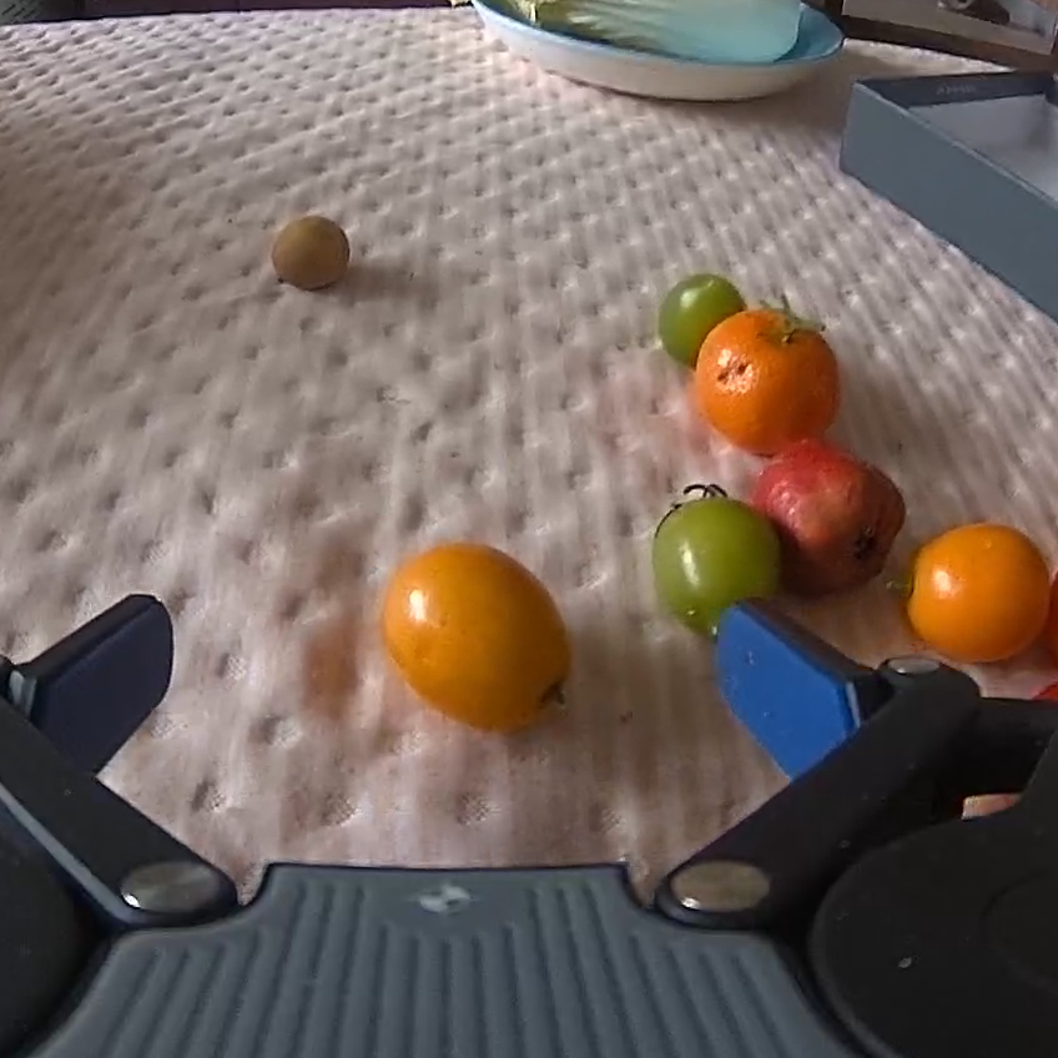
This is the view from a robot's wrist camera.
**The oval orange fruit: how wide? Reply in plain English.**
Somewhere near 4 cm.

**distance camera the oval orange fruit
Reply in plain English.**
16 cm.

